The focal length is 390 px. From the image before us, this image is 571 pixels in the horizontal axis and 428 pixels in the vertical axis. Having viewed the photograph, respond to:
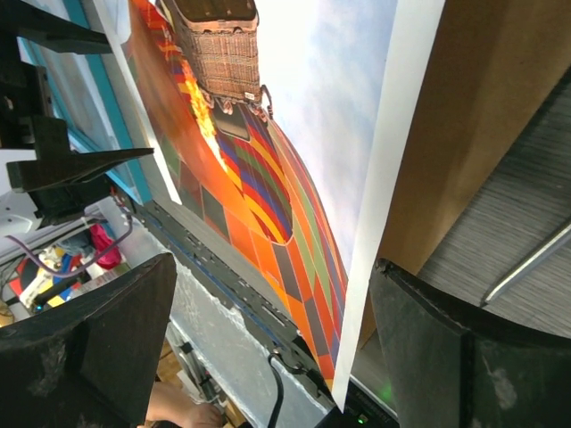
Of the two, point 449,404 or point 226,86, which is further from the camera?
point 226,86

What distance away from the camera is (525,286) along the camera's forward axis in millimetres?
163

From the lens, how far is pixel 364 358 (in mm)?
310

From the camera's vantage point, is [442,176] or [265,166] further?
[265,166]

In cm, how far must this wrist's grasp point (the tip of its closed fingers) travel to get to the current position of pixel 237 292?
34.3

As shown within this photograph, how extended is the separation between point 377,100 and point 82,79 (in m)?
0.53

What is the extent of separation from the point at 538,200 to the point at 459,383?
9.7 centimetres

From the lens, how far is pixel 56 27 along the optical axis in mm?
297

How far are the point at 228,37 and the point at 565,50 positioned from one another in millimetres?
152

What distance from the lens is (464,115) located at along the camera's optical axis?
5.49 inches

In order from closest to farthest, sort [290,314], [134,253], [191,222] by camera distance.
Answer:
[290,314], [191,222], [134,253]

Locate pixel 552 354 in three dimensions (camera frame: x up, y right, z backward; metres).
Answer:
(-0.019, 0.035, -0.051)

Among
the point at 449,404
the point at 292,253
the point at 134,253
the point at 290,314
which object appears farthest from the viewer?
the point at 134,253

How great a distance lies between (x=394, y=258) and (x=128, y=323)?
0.14 m

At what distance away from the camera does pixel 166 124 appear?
0.34 meters

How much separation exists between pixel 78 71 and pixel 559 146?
0.59 meters

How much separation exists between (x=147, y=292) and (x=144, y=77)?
0.25 metres

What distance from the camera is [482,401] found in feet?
0.22

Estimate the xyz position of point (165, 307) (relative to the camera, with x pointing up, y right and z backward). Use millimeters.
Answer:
(-34, -43, -138)

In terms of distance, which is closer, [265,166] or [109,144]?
[265,166]

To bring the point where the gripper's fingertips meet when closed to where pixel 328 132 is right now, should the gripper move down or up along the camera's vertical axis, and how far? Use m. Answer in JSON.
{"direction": "up", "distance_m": 0.059}

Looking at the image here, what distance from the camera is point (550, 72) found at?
11.6 cm

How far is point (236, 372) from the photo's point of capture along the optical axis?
27.27 inches

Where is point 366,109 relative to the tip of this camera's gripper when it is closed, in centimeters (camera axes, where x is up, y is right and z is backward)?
(6.3, 3.9, -1.1)

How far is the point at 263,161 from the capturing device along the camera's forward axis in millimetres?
252

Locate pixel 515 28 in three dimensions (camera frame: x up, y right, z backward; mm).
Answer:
(55, 67, -114)

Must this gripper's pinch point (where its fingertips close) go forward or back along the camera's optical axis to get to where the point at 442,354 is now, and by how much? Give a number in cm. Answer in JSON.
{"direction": "back", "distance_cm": 6.4}
